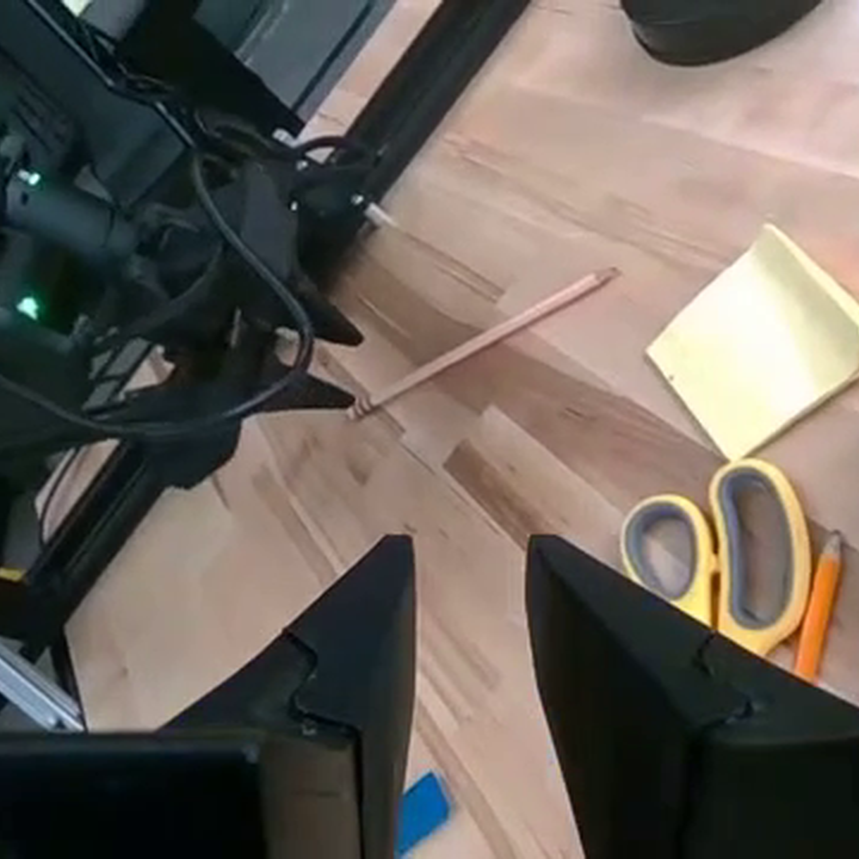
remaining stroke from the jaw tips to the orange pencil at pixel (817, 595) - 5.5 inches.
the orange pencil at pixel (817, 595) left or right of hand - Right.
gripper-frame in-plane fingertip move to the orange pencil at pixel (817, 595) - Right 5.3 inches / down 3.7 inches.
